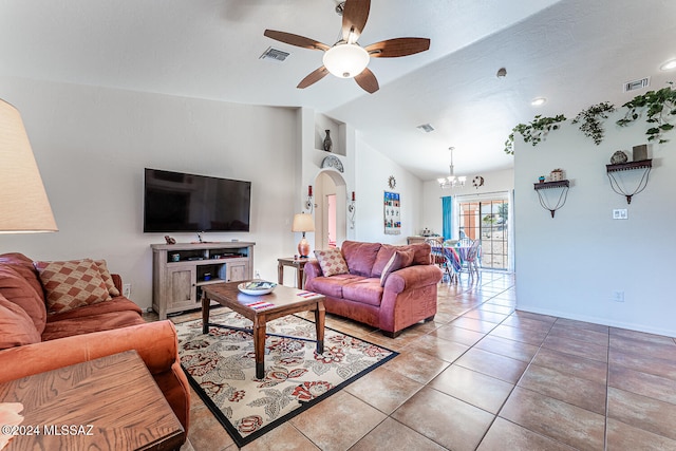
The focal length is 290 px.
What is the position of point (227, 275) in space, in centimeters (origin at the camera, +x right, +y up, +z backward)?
(-152, -68, -398)

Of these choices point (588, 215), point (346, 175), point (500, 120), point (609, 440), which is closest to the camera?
point (609, 440)

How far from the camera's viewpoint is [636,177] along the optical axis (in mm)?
3131

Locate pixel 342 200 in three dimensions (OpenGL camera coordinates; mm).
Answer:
(96, 512, -5824)

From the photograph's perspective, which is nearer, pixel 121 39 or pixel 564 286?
pixel 121 39

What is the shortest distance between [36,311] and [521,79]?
17.1 ft

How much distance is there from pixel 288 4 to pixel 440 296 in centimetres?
433

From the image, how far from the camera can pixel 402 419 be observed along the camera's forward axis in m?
1.69

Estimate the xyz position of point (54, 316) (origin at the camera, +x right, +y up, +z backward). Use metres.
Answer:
(-2.14, -0.68, -2.17)

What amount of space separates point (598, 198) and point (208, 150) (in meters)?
5.10

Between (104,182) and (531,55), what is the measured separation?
521cm

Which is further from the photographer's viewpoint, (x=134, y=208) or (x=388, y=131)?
(x=388, y=131)

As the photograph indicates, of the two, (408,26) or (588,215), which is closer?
(408,26)

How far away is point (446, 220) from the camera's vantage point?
8156mm

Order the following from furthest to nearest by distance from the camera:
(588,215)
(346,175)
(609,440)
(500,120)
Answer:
1. (346,175)
2. (500,120)
3. (588,215)
4. (609,440)

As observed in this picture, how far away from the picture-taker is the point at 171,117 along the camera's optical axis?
3930mm

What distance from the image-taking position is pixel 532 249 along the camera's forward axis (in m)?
3.79

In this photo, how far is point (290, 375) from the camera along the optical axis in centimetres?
217

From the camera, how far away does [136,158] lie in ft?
12.1

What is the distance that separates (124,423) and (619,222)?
4495 millimetres

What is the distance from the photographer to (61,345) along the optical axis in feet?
3.57

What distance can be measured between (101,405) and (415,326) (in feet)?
9.84

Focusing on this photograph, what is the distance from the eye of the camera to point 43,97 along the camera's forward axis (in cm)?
311
